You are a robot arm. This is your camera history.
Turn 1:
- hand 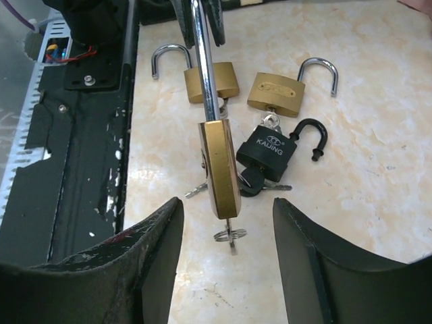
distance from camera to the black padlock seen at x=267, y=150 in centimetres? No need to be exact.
Around 32 centimeters.
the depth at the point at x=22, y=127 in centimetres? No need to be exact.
Estimated at 37 centimeters.
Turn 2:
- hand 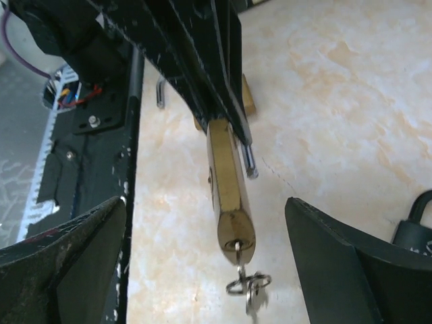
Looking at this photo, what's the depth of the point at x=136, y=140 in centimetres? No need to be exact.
It's roughly 35 centimeters from the lens.
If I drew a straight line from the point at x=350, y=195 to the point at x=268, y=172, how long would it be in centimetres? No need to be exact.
Approximately 8 centimeters.
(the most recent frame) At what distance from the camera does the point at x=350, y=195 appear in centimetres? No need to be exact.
The point at x=350, y=195 sits about 25 centimeters away.
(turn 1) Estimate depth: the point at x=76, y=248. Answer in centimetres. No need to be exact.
It's 30 centimeters away.
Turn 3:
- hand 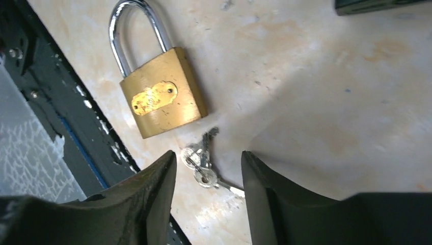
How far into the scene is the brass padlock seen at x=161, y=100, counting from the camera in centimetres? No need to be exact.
I'd estimate 15 centimeters.
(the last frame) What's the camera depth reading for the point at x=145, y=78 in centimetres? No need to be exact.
16 centimeters from the camera.
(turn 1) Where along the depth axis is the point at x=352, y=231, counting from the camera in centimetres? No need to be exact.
The depth is 30 centimeters.
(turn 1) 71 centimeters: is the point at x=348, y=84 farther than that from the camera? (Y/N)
N
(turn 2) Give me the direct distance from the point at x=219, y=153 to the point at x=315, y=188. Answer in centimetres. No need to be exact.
Around 16 centimeters.
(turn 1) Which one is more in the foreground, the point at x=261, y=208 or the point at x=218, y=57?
That would be the point at x=261, y=208.
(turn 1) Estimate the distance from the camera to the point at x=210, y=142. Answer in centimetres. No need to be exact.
13 centimeters, roughly.
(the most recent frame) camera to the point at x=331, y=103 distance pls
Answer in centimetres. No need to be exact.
12 centimeters or so.
